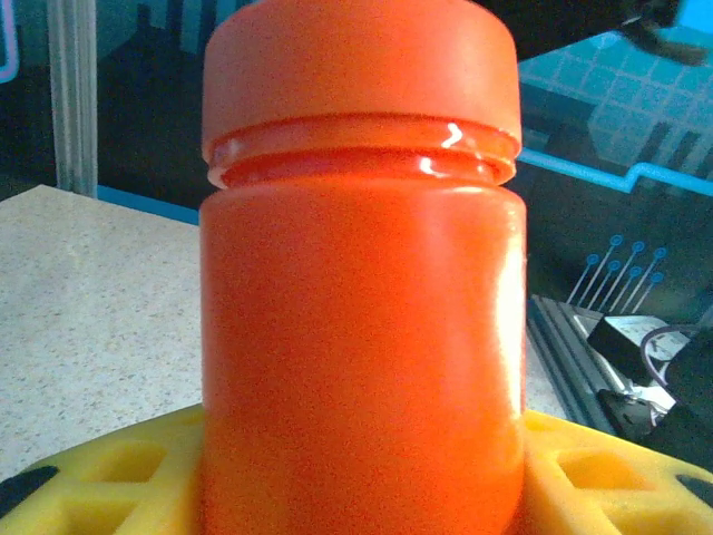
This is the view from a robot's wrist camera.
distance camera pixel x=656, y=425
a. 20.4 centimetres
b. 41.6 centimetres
b.
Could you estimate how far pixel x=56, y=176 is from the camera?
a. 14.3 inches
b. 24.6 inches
b.
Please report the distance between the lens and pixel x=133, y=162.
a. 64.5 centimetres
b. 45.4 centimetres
a.
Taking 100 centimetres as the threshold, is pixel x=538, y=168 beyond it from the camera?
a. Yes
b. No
b.
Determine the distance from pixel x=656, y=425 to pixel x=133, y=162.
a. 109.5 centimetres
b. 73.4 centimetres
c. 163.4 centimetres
b.
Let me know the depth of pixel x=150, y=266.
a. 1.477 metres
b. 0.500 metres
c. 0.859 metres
b.
